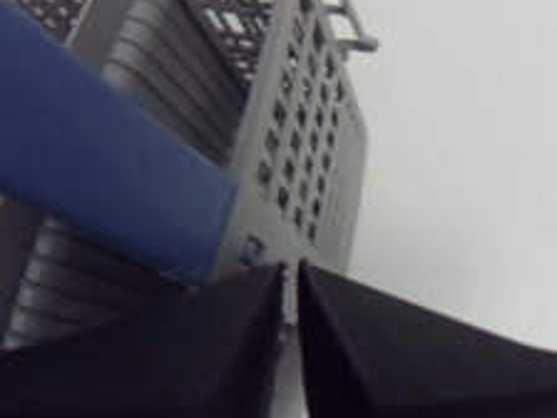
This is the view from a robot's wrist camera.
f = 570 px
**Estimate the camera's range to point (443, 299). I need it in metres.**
It's 0.193 metres away.

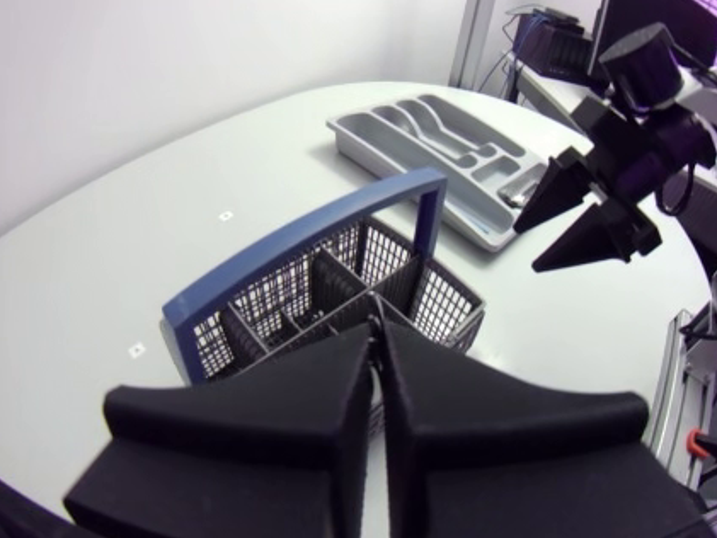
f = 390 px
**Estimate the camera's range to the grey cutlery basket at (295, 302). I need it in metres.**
It's 0.376 metres away.

